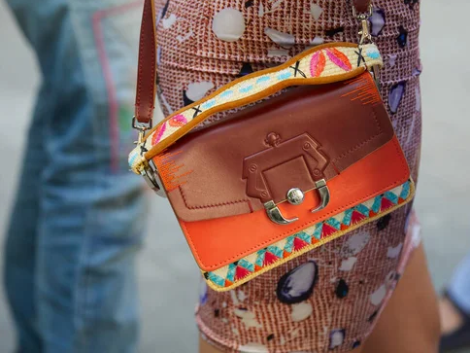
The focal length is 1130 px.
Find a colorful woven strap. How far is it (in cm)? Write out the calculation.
Position in the image: (259, 89)
Endpoints: (129, 156), (374, 45)
Span in the image = √((374 − 129)² + (156 − 45)²) = 269 px
Actual span ≈ 24.4 cm
Depth = focal length × actual span ÷ span in the image = 1130 × 24.4 ÷ 269 = 102.5 cm
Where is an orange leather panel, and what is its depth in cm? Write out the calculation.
Position in the image: (264, 231)
Endpoints: (194, 255), (406, 161)
Span in the image = √((406 − 194)² + (255 − 161)²) = 232 px
Actual span ≈ 21.4 cm
Depth = focal length × actual span ÷ span in the image = 1130 × 21.4 ÷ 232 = 104.2 cm
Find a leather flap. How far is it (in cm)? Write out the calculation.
Position in the image: (280, 166)
Endpoints: (175, 211), (388, 120)
Span in the image = √((388 − 175)² + (211 − 120)²) = 232 px
Actual span ≈ 21.4 cm
Depth = focal length × actual span ÷ span in the image = 1130 × 21.4 ÷ 232 = 104.2 cm
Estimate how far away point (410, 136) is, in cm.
113.1
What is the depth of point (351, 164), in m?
1.058
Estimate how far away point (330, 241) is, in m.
1.095
